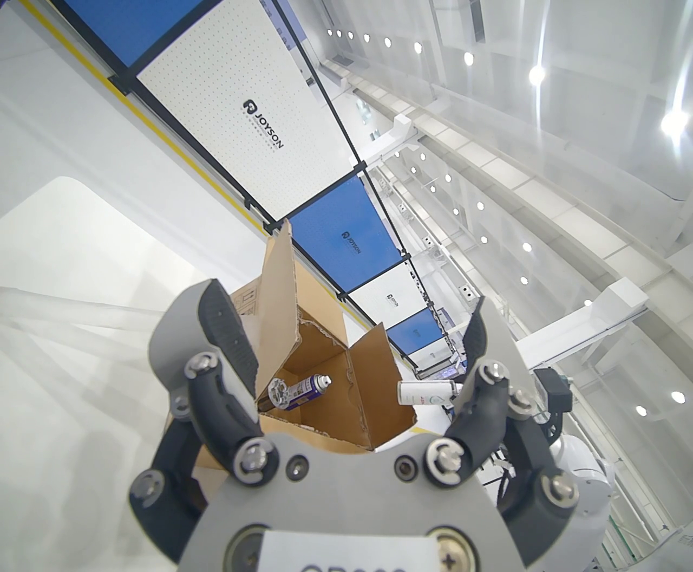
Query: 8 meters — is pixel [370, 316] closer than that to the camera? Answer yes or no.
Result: yes
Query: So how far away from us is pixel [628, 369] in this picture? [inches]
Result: 189.3 inches
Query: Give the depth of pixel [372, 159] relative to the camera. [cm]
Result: 692.5 centimeters
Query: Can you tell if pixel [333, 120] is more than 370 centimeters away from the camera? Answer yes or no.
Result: no
